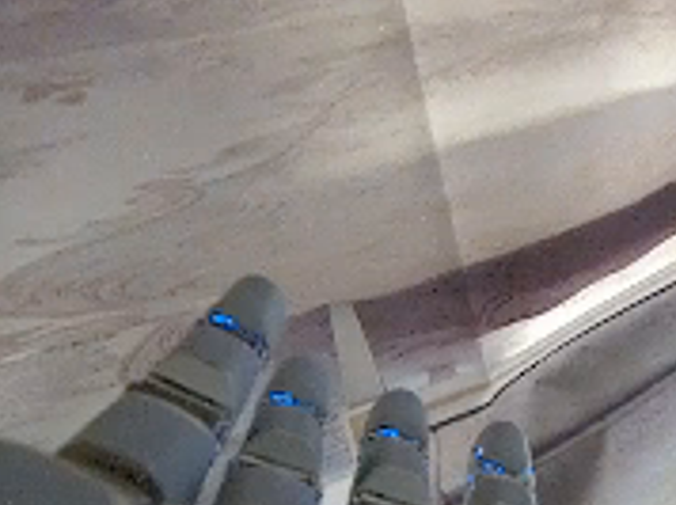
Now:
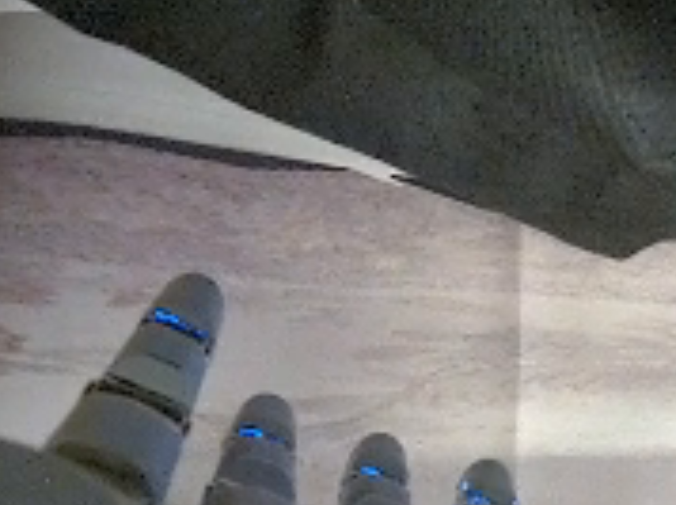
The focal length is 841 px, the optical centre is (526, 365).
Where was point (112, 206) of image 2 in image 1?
out of view
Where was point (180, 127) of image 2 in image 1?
out of view
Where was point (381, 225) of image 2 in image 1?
out of view
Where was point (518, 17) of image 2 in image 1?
out of view
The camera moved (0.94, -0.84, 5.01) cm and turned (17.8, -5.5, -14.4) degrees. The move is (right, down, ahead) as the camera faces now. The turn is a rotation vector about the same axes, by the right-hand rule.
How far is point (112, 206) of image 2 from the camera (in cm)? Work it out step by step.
Same point in image 1: out of view, so can't triangulate
Depth by eye ≈ 32.1 cm
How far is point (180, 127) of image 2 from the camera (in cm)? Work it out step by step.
Same point in image 1: out of view, so can't triangulate
Depth by eye ≈ 33.2 cm
